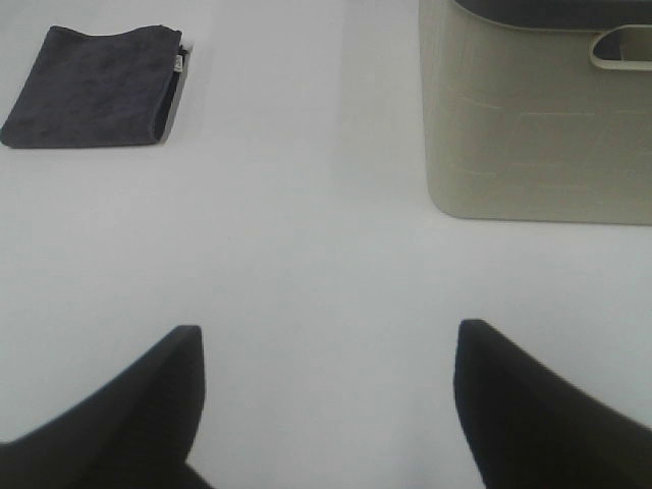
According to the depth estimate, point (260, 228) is 43.7 centimeters from the camera.
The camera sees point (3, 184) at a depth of 47.2 centimeters.
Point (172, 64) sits 54.1 centimeters from the camera.
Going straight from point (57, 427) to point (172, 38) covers 55.5 centimeters.
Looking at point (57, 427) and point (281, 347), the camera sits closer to point (57, 427).
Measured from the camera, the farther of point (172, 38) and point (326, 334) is point (172, 38).
